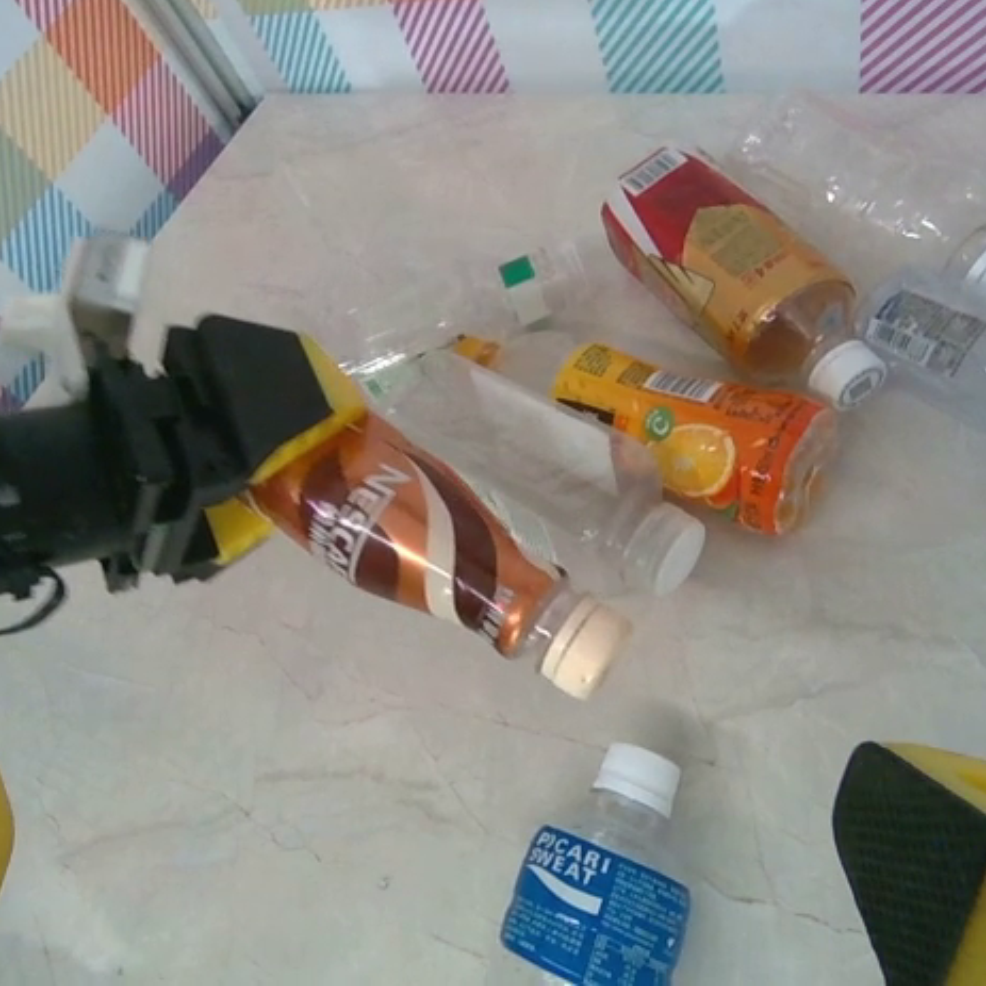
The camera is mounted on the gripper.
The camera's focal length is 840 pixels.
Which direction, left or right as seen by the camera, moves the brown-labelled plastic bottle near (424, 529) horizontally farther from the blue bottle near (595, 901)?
left
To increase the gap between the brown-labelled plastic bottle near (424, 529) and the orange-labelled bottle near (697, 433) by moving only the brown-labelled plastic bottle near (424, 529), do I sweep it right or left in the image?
left
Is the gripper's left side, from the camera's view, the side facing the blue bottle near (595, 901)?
no
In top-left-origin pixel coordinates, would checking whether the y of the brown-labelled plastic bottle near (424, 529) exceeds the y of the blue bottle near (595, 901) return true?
no
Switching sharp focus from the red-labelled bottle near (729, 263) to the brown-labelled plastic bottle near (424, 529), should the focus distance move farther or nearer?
nearer
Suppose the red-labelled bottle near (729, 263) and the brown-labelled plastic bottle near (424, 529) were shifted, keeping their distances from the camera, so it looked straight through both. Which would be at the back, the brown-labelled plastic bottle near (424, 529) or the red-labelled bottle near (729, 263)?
the red-labelled bottle
